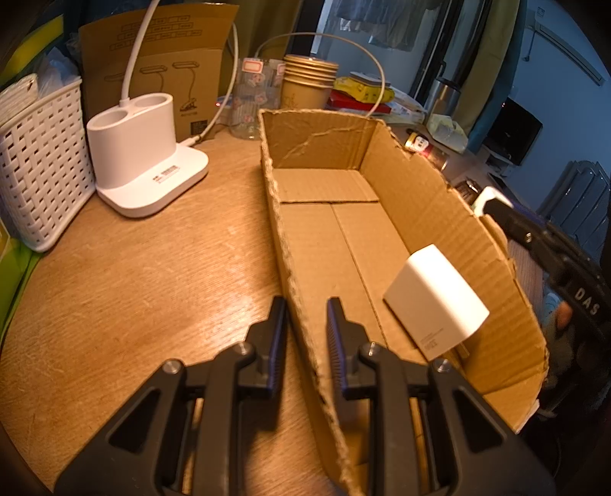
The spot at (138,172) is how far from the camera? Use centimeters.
16.3 centimeters.
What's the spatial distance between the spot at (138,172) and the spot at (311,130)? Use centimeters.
16.7 centimeters.
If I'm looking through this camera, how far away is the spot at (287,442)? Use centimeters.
8.8 centimeters.
